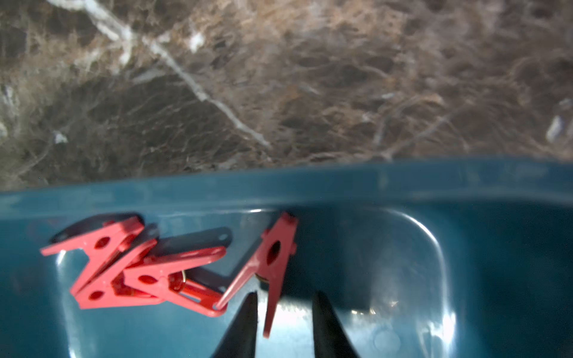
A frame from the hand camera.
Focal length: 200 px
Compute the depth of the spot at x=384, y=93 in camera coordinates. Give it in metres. Estimated at 0.090m.
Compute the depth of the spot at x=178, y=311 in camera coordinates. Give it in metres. Estimated at 0.115m.
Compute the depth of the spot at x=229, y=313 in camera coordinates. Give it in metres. Estimated at 0.110m.
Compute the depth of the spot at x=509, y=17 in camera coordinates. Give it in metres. Estimated at 0.080m.
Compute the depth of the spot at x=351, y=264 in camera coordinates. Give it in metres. Estimated at 0.096m.
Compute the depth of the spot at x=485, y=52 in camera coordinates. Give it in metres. Estimated at 0.083m.
